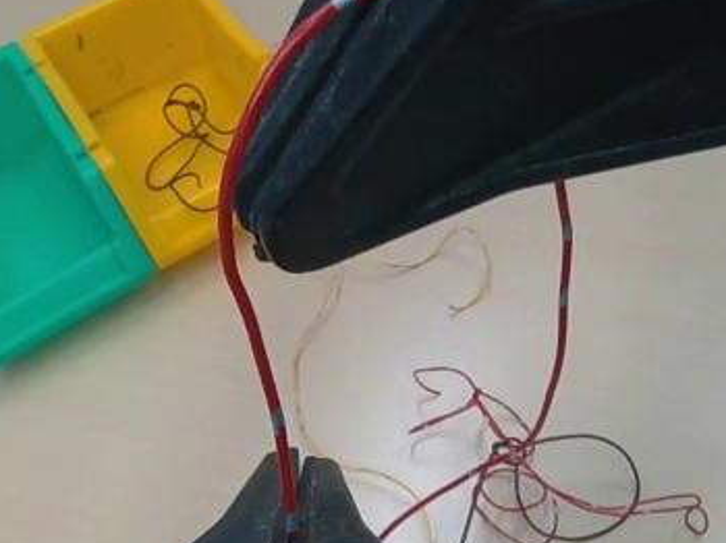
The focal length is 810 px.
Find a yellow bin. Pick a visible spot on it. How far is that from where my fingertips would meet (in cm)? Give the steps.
Where the fingertips would meet: pixel (301, 471), depth ≈ 14.9 cm
Yellow bin: pixel (150, 69), depth ≈ 56.5 cm
Ahead = object depth - fingertip depth = 56.5 - 14.9 = 41.6 cm
Right of the fingertips ≈ -12.2 cm
Down from the fingertips ≈ -23.5 cm
Straight-line distance = sqrt(ahead^2 + right^2 + down^2) = sqrt(41.6^2 + (-12.2)^2 + (-23.5)^2) = 49.3 cm
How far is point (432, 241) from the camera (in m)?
0.490
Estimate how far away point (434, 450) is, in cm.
42.6
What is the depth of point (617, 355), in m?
0.437
